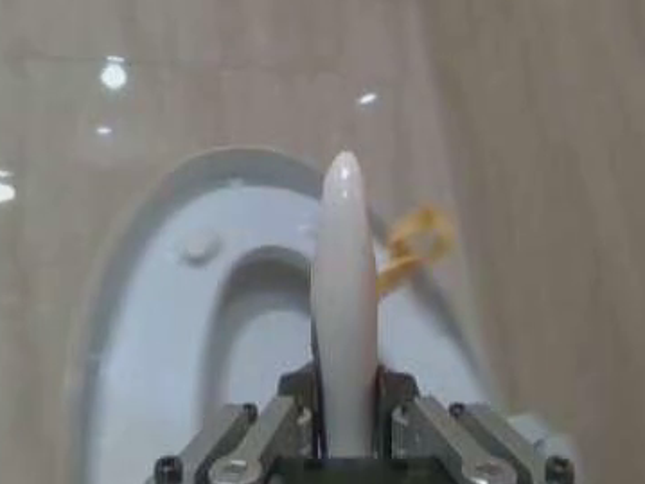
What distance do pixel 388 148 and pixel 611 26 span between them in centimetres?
37.2

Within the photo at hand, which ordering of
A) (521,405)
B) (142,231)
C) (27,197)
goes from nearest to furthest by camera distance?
(142,231) < (27,197) < (521,405)

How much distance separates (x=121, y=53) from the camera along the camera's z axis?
85.4 cm

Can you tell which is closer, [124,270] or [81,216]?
[124,270]

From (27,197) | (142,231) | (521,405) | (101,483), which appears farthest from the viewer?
(521,405)

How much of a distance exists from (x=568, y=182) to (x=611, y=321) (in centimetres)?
15.9

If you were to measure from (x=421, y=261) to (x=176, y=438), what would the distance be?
0.278 m

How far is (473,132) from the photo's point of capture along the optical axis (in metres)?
1.021

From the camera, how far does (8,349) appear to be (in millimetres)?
679

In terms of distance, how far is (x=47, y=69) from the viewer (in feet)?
2.622

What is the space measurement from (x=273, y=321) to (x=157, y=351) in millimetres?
131

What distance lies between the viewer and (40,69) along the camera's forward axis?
2.606 feet

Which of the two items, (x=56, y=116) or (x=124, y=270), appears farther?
(x=56, y=116)

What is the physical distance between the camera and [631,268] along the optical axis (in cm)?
75.7

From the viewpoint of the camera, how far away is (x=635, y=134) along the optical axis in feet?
2.448

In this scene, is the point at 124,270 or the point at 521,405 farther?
the point at 521,405

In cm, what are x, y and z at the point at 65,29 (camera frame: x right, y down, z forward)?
(-36.8, -22.8, 82.8)

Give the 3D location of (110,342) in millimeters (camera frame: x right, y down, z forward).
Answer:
(-174, 62, 484)

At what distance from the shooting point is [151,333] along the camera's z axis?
1.631 feet

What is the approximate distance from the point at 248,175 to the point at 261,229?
65 millimetres

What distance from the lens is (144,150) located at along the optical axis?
2.699 feet

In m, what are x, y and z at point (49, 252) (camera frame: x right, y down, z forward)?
(-0.340, 0.010, 0.730)

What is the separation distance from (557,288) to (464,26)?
1.299ft
